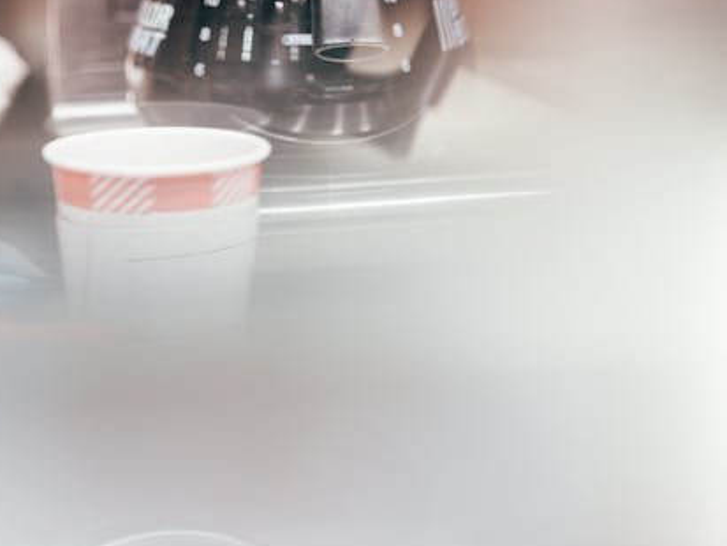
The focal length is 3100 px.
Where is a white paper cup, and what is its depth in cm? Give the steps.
Pixel: (159, 222)
Endpoints: (44, 148), (249, 280)
Span in the image = √((249 − 44)² + (280 − 148)²) = 244 px
True span ≈ 9.9 cm
Depth = focal length × true span ÷ span in the image = 3100 × 9.9 ÷ 244 = 125.8 cm
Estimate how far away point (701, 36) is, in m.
1.411
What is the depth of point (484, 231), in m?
1.358
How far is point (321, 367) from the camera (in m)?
1.281
